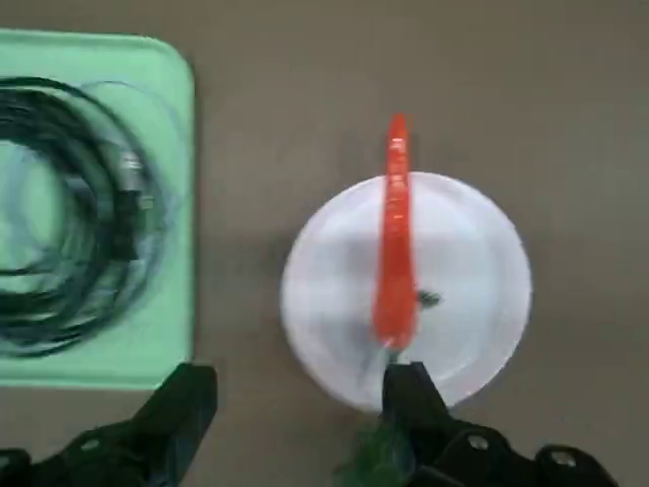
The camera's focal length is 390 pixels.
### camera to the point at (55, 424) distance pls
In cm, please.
Roughly 31.8 cm from the viewpoint.

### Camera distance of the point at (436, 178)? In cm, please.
I'd say 28.5 cm.

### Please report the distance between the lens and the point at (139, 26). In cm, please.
That's 28.9 cm.

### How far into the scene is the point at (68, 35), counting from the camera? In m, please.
The depth is 0.287 m.

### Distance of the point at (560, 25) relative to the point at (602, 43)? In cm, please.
Straight line: 3.5 cm.

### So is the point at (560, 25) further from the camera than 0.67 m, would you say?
Nope.

